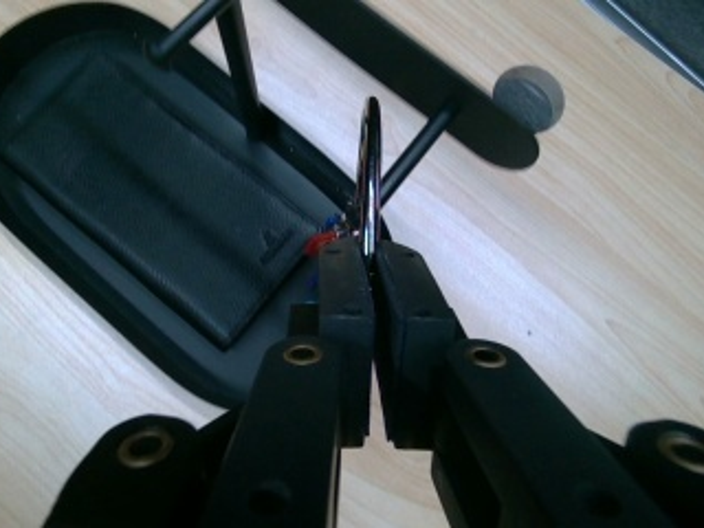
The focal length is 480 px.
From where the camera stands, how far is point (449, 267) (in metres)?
0.31

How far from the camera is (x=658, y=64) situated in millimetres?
345

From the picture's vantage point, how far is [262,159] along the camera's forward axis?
1.013ft

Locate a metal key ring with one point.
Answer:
(368, 174)

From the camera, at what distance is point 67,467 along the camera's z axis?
0.28 meters

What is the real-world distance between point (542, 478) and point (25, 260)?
1.079 ft

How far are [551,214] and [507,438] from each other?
11.59 inches

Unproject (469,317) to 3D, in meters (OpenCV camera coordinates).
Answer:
(0.074, 0.034, 0.309)

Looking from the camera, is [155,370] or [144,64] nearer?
[155,370]

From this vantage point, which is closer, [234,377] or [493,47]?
[234,377]

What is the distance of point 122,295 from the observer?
11.38 inches

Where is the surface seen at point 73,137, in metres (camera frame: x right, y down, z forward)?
(-0.181, -0.083, 0.301)

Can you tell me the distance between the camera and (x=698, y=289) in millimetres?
325

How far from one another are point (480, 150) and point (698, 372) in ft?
0.92

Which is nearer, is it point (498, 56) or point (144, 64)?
point (144, 64)

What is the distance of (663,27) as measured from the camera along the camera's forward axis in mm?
1013

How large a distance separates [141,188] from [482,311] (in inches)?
9.16

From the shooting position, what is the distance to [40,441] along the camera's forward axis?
27.6cm
